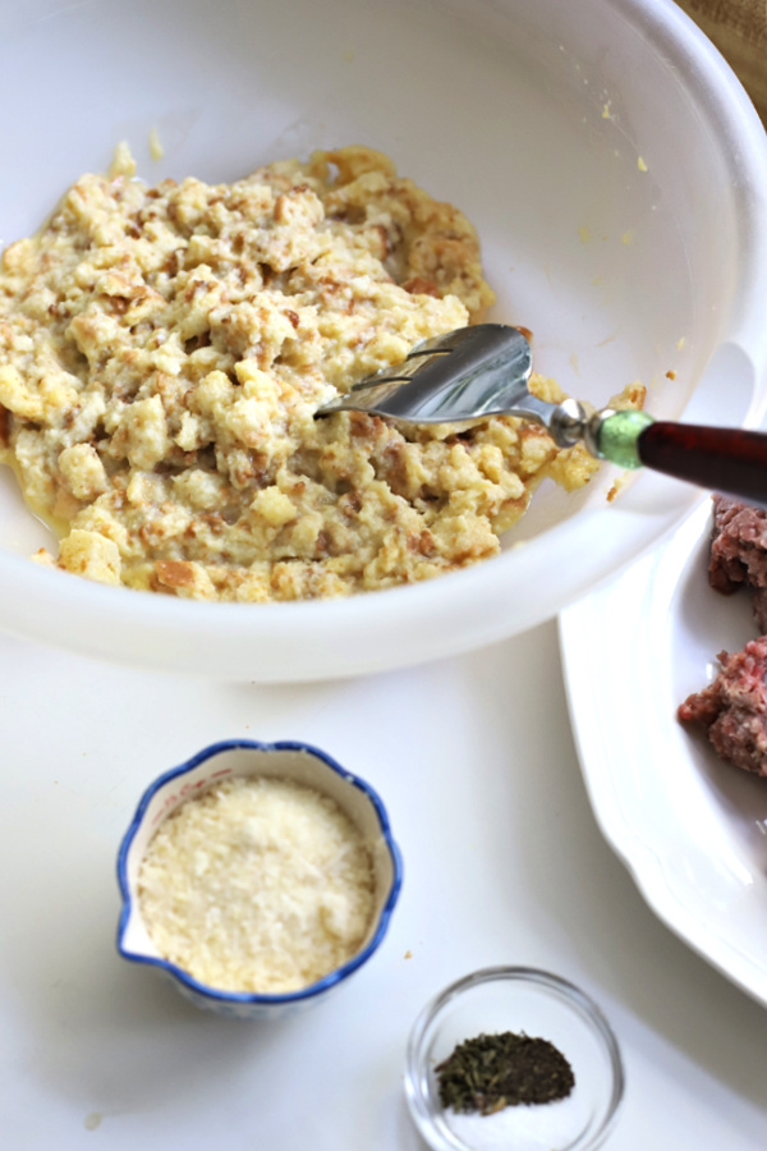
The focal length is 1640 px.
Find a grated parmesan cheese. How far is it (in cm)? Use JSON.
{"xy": [258, 886], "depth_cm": 50.5}
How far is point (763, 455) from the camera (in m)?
0.472
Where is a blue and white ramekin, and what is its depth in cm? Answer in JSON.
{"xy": [276, 767], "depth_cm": 53.4}
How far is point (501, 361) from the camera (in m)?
0.597
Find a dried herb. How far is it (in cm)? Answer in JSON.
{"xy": [503, 1073], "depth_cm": 50.3}
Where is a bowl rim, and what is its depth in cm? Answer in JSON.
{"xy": [255, 996], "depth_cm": 48.2}
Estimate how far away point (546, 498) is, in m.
0.630
